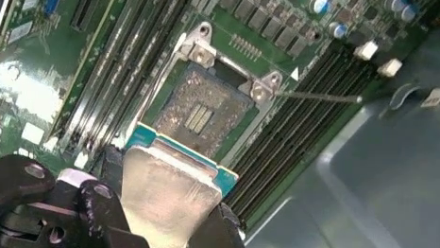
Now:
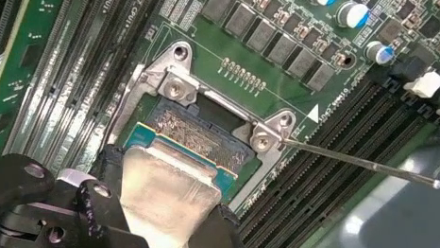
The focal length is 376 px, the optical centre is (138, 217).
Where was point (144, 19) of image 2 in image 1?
[181, 8]
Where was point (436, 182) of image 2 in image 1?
[358, 98]
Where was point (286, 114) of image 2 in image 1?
[275, 74]
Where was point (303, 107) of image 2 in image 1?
[287, 69]
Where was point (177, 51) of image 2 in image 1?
[202, 30]
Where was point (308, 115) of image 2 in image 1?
[291, 75]
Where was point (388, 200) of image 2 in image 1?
[349, 137]
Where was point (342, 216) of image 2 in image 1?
[317, 152]
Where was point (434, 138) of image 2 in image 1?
[379, 92]
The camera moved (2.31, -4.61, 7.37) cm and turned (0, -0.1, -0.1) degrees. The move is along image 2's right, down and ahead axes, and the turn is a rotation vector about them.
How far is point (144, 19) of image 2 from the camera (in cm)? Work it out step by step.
In image 1: (181, 8)
Lens distortion: small
Without the rotation = (181, 8) rotated by (0, 0.1, 0.1) degrees = (182, 8)
Shift in x = 182 - 144 = 38 px
Pixels from centre = 182 - 138 = 44 px
Depth = (focal length * move right - pixels from centre * move ahead) / shift = (376 * 2.31 - 44 * 7.37) / 38 = (868.56 - 324.28) / 38 = 544.28 / 38 = 14.3 cm
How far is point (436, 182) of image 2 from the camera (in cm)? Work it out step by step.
In image 1: (358, 98)
Lens distortion: too large to triangulate
Depth: about 10.0 cm
